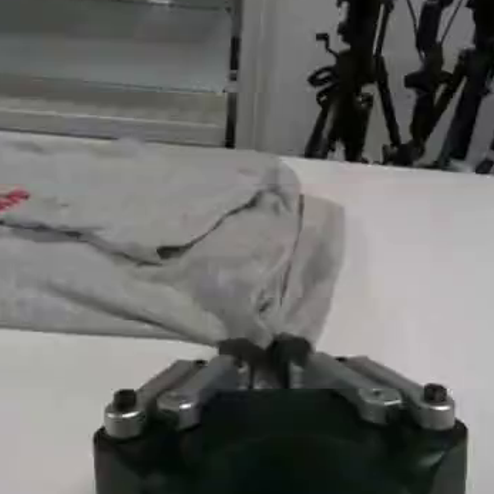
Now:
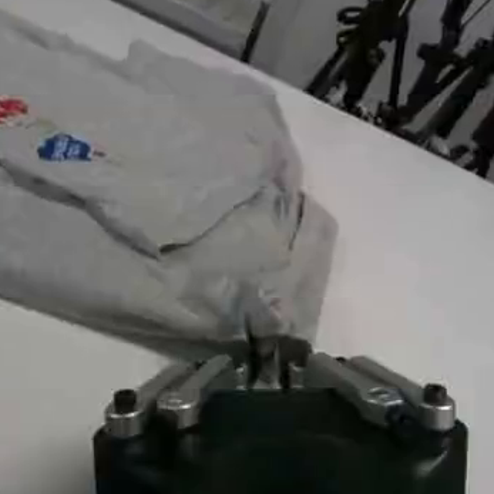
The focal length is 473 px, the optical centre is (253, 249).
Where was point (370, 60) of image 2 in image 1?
[359, 107]
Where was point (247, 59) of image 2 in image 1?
[231, 144]
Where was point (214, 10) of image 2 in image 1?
[186, 116]
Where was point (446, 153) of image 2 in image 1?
[470, 171]
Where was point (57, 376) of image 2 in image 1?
out of view
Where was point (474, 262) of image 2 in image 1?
out of view
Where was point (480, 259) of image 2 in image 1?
out of view
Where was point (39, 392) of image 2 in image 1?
out of view
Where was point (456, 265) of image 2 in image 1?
out of view
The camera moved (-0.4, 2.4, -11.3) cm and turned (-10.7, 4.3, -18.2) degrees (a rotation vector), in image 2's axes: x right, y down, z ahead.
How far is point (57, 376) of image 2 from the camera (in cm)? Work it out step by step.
In image 1: out of view, so can't triangulate
Estimated depth ≈ 21.1 cm
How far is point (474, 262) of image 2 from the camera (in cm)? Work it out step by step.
In image 1: out of view, so can't triangulate
Estimated depth ≈ 47.0 cm
